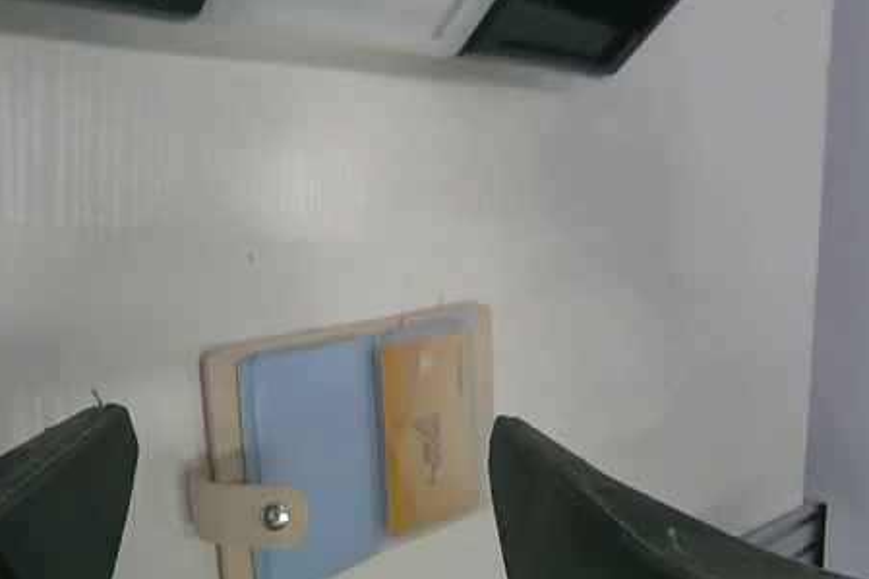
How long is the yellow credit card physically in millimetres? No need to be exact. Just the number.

88

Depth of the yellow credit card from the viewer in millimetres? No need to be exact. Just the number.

342

